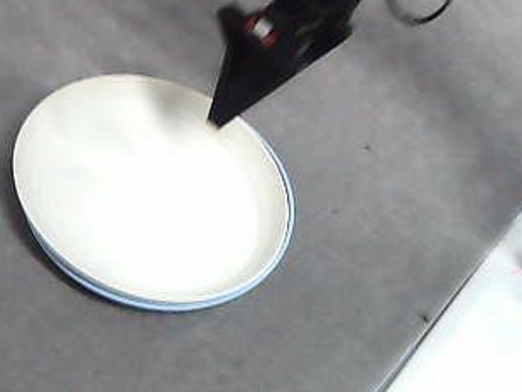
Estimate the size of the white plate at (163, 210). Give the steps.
Actual size ≈ 20.7 cm
Opposite edges: (18, 140), (284, 247)
Apparent size = sqrt((284 - 18)^2 + (247 - 140)^2) = 287 px
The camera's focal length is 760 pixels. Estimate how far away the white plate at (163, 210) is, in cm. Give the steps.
Depth = focal length * actual size / apparent size = 760 * 20.7 / 287 = 54.8 cm
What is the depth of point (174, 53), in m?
0.669
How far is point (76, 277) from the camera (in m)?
0.515
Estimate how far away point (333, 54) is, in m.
0.705
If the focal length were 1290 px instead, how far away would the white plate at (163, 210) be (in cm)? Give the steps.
Depth = focal length * actual size / apparent size = 1290 * 20.7 / 287 = 93.0 cm
